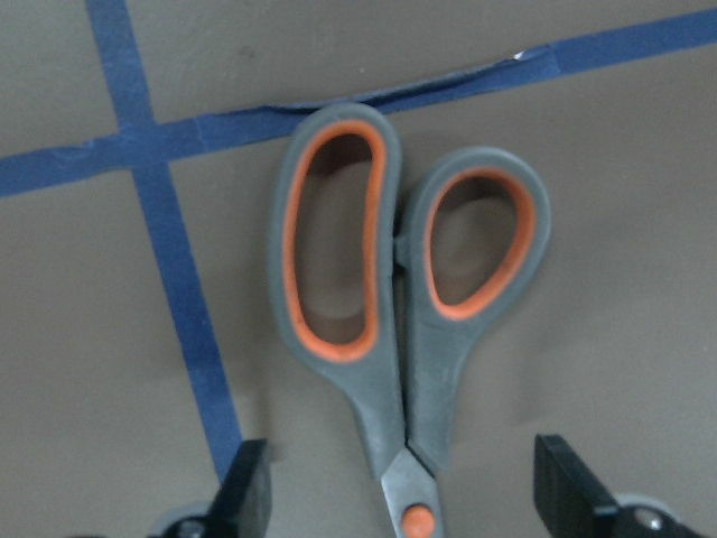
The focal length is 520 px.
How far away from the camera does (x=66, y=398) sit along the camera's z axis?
14.5 centimetres

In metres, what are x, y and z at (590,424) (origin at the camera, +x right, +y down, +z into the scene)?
(0.075, 0.050, 0.168)

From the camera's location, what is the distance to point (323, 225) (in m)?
0.15

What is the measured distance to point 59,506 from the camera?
0.487 feet

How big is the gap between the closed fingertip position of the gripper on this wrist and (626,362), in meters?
0.08

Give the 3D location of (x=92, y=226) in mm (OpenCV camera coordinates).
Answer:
(-73, -12, 141)

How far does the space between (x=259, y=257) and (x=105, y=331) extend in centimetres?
4.7

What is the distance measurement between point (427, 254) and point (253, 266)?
4.9 centimetres

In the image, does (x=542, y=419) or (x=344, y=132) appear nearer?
(x=344, y=132)

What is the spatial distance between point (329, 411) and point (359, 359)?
22 mm

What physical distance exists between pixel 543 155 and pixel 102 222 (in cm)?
12.8

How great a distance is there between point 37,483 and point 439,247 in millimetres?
134

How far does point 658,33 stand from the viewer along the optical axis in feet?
0.51

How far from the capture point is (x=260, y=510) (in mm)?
136

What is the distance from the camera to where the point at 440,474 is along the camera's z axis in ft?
0.53

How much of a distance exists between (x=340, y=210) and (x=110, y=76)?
0.07 metres

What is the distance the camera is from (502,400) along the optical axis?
0.534 feet

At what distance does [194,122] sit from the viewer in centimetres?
14.2

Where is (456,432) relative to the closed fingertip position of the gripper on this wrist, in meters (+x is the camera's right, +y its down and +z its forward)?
(0.018, -0.008, 0.001)

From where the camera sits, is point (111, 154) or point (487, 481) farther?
point (487, 481)

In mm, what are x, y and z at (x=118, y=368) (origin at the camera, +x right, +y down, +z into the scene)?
(-68, 27, 146)

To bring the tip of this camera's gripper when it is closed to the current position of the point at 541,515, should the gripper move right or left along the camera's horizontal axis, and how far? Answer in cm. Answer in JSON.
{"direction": "right", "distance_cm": 3.9}

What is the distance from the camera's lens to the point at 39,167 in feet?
0.45

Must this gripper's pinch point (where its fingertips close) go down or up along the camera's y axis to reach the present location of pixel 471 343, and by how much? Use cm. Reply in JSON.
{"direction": "up", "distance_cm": 3.7}
